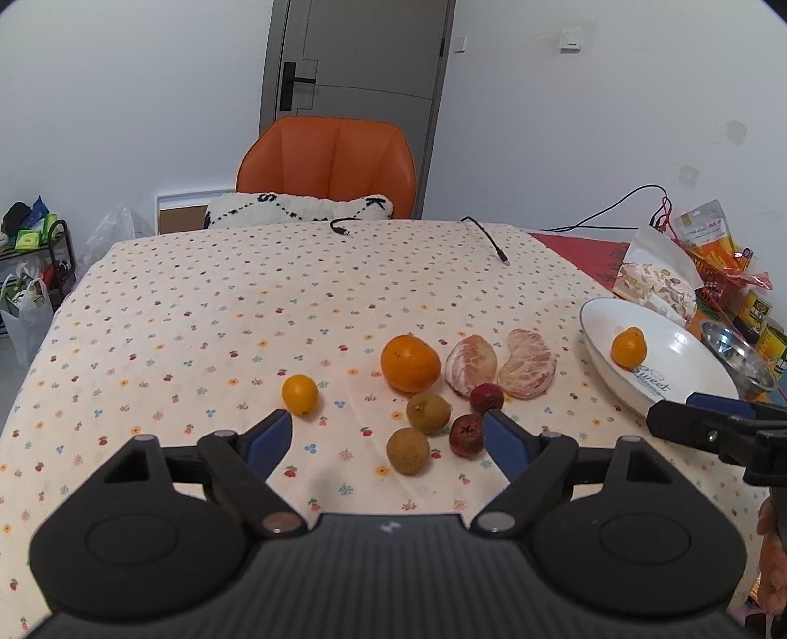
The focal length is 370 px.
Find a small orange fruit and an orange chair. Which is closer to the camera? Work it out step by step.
Small orange fruit: pixel (300, 393), depth ≈ 22.3 cm
Orange chair: pixel (327, 162), depth ≈ 91.5 cm
Compare the depths: 22.3 < 91.5
Answer: small orange fruit
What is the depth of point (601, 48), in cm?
74.6
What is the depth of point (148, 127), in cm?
116.5
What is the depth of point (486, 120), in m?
1.347
